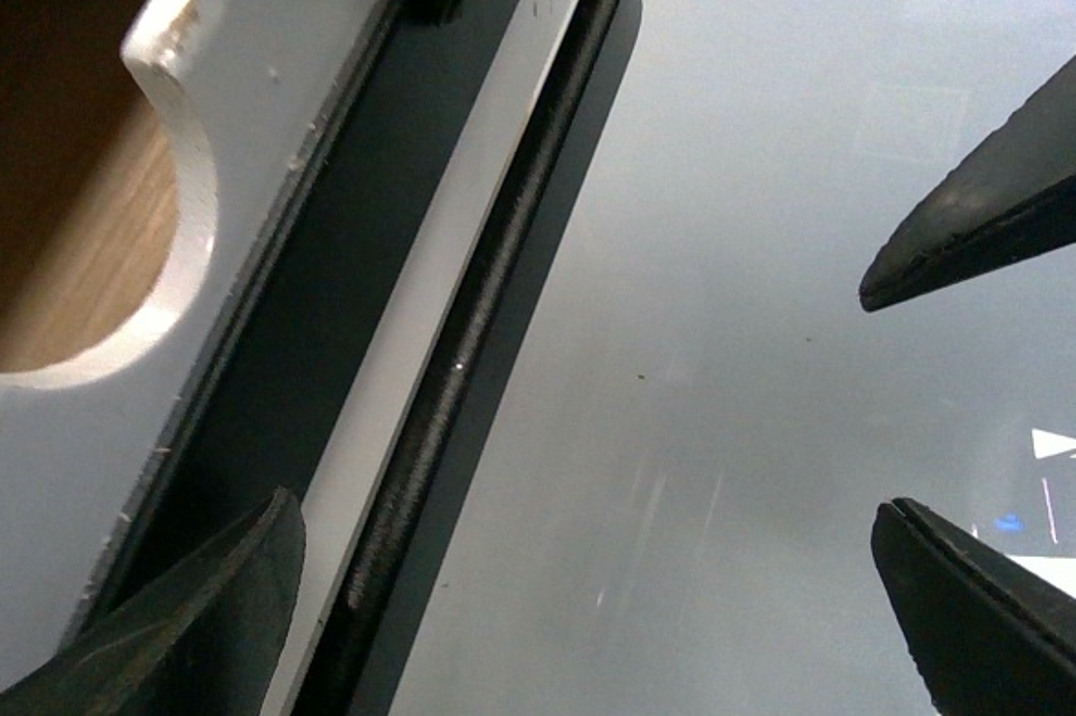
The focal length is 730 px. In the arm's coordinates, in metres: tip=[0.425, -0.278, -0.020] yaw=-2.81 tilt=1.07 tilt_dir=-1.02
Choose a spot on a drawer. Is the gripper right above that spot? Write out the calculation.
Drawer: pixel (275, 116)
Where the gripper would land: (706, 657)
Error right in the picture ≈ -0.025 m
Error up in the picture ≈ 0.039 m
Picture right, in the arm's axes = (cos(yaw), sin(yaw)) = (cos(-2.81), sin(-2.81)) = (-0.946, -0.326)
Picture up, in the arm's axes = (-sin(yaw), cos(yaw)) = (0.326, -0.946)
Move = error right · picture right + error up · picture up = -0.025 · (-0.946, -0.326) + 0.039 · (0.326, -0.946) = (0.036, -0.029) m
New position = tip + move = (0.425, -0.278) + (0.036, -0.029) = (0.461, -0.307) m
Length of the move = √(0.036² + (-0.029)²) = 0.046 m
Lined up (within 0.02 m)? 0.046 ≥ 0.02, so no
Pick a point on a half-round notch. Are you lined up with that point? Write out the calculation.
Half-round notch: pixel (65, 262)
Where the gripper would land: (706, 657)
Error right in the picture ≈ -0.142 m
Error up in the picture ≈ 0.085 m
Picture right, in the arm's axes = (cos(yaw), sin(yaw)) = (cos(-2.81), sin(-2.81)) = (-0.946, -0.326)
Picture up, in the arm's axes = (-sin(yaw), cos(yaw)) = (0.326, -0.946)
Move = error right · picture right + error up · picture up = -0.142 · (-0.946, -0.326) + 0.085 · (0.326, -0.946) = (0.162, -0.034) m
New position = tip + move = (0.425, -0.278) + (0.162, -0.034) = (0.587, -0.312) m
Length of the move = √(0.162² + (-0.034)²) = 0.166 m
Lined up (within 0.02 m)? 0.166 ≥ 0.02, so no
